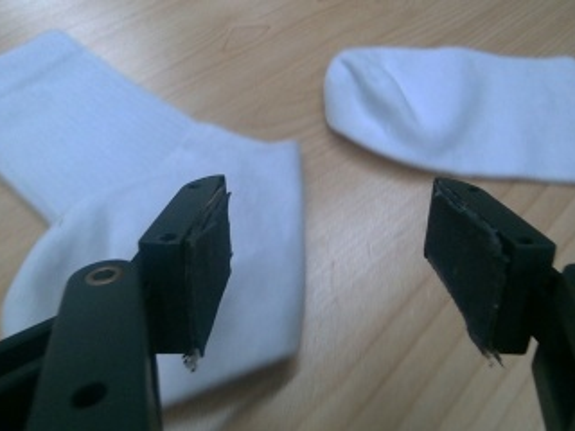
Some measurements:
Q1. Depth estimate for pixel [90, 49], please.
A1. approximately 0.207 m

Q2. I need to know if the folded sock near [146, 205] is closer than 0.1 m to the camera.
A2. no

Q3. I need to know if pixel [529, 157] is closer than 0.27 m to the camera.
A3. yes

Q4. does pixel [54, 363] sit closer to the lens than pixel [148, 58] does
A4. yes

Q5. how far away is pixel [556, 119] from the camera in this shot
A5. approximately 0.183 m

